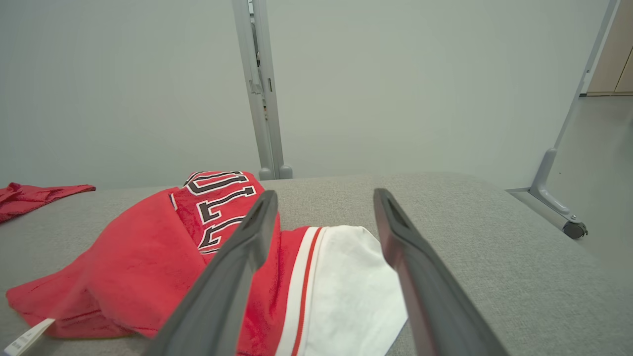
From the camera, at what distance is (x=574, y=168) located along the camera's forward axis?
1212mm

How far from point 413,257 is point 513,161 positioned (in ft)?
3.03

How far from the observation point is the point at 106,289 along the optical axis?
16.2cm

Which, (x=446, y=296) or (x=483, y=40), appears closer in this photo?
(x=446, y=296)

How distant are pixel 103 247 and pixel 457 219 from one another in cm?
37.7

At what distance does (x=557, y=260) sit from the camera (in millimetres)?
257

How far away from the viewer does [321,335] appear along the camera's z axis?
163 millimetres

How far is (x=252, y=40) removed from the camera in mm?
569

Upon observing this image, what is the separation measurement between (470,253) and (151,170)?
760 millimetres

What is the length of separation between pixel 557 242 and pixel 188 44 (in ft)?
2.49

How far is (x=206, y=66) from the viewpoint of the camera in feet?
1.90

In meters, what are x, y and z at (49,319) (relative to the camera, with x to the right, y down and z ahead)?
(-0.218, 0.115, 0.183)

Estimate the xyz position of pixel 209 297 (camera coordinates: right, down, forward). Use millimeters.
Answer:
(-28, 31, 63)

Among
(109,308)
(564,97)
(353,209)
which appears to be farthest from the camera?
(564,97)

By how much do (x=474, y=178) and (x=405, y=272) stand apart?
0.44 m

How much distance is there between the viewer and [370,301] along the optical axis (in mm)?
201

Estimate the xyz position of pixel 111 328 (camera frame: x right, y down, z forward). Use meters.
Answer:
(-0.161, 0.118, 0.182)

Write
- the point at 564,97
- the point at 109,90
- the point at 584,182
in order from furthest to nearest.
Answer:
the point at 584,182 → the point at 564,97 → the point at 109,90

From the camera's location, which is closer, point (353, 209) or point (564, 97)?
point (353, 209)

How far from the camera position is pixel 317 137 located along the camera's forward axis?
67.6cm

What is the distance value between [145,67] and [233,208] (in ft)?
1.80

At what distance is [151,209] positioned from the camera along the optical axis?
222 mm

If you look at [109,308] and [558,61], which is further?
[558,61]
